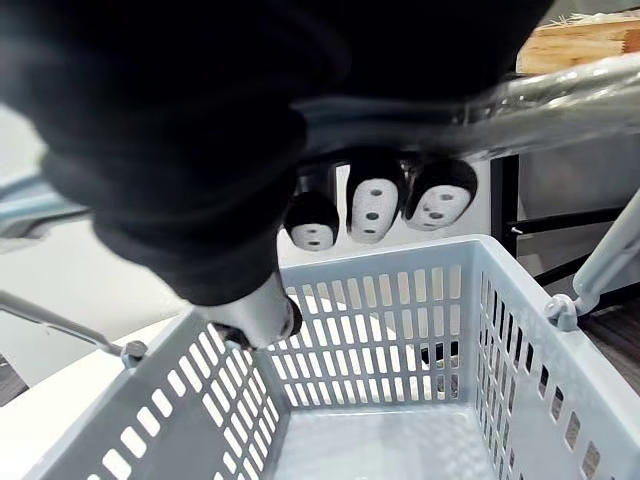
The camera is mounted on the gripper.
### Need depth of the spot at (392, 393) from the camera. I need it in cm.
31.8cm.

### Need depth of the spot at (232, 304) from the camera. I need it in cm.
8.3cm.

### Need depth of the spot at (441, 117) from the camera. I need it in cm.
7.0cm.

### Need depth of the spot at (454, 130) from the camera. I need it in cm.
7.2cm.

### Need depth of the spot at (248, 260) from the camera. I need it in cm.
7.3cm.

### Need depth of the spot at (552, 110) from the camera. I need it in cm.
7.1cm.

### distance from camera to the spot at (130, 231) (cm)?
6.1cm.

### Between the spot at (232, 304) and the spot at (552, 110), what's the distance (cm)?
9.4cm.

